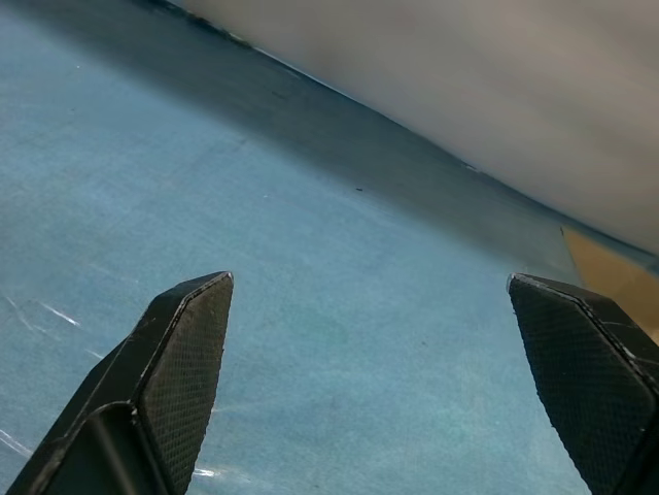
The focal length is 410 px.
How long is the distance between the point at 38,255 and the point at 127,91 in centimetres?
20.4

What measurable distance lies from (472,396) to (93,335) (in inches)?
8.39

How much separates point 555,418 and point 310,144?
1.198 feet

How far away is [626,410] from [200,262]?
8.44 inches

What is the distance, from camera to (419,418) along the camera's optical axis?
221mm

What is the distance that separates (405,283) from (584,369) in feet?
0.767

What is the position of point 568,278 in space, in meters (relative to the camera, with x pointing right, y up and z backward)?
(0.265, -0.031, -0.438)

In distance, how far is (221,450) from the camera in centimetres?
16.8

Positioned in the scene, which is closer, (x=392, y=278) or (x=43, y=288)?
(x=43, y=288)

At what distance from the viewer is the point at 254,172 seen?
33.4cm

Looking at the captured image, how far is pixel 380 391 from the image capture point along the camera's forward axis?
8.82 inches

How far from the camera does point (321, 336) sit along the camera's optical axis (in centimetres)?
23.6

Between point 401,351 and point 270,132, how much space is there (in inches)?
9.92

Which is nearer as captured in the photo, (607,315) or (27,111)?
(607,315)

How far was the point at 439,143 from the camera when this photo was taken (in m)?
0.534

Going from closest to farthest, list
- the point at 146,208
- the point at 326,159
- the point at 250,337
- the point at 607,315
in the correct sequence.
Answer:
the point at 607,315, the point at 250,337, the point at 146,208, the point at 326,159

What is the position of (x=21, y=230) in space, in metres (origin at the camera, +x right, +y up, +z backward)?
(-0.156, 0.010, -0.204)

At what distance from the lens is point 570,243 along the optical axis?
1.690ft

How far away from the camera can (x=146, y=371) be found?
0.208 ft

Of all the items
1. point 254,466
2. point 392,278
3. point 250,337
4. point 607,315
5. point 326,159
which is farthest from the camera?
point 326,159

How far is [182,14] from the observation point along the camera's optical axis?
1.611 ft

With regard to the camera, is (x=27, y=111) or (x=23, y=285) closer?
(x=23, y=285)

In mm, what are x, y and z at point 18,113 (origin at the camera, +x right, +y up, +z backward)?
(-206, 92, -267)
